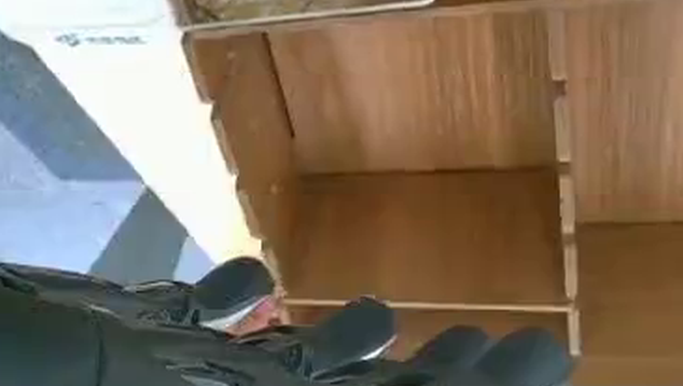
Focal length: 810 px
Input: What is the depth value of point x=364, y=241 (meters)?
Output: It's about 0.29 m away.
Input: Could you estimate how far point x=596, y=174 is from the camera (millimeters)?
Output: Depth: 287 mm.
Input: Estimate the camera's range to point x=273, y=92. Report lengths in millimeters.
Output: Looks like 292 mm.
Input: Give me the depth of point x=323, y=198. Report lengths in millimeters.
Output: Point x=323, y=198 sits about 309 mm away.
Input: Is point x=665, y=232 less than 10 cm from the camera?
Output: no
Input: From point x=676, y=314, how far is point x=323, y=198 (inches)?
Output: I'd say 5 in.
